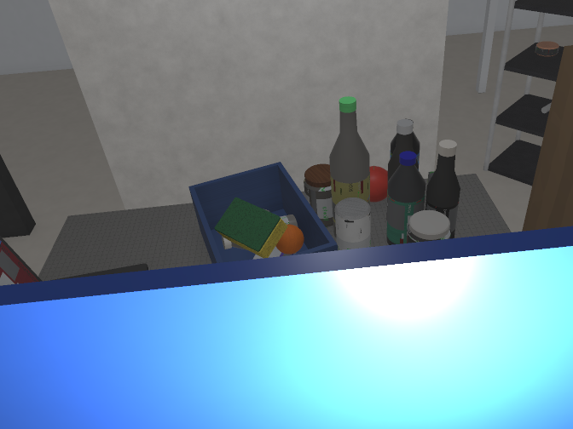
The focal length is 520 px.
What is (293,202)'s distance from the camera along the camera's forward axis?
1.05 m

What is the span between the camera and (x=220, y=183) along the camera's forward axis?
3.521 feet

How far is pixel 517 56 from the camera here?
2.06 metres

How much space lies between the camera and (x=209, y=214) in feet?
3.63

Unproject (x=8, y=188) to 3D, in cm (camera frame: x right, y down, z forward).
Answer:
(-112.6, -10.6, 213.4)

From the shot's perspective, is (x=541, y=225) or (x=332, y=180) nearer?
(x=332, y=180)

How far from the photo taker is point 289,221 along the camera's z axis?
1.01 meters

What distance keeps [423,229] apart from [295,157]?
73.8 centimetres

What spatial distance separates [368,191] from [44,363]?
0.71m

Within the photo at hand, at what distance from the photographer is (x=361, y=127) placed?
1516 millimetres

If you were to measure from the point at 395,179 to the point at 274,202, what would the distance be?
12.11 inches

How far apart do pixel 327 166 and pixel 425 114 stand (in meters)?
0.57

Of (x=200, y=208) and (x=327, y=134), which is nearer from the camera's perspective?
(x=200, y=208)

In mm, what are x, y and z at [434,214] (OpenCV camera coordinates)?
(268, -1, 923)

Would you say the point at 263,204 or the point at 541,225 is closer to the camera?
the point at 263,204

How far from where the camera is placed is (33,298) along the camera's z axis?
356mm

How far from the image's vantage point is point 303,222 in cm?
102.3

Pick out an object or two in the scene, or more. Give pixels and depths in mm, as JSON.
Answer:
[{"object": "ball", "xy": [291, 240], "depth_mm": 951}, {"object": "bottle", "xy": [349, 159], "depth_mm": 935}, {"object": "can", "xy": [353, 224], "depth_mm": 933}]
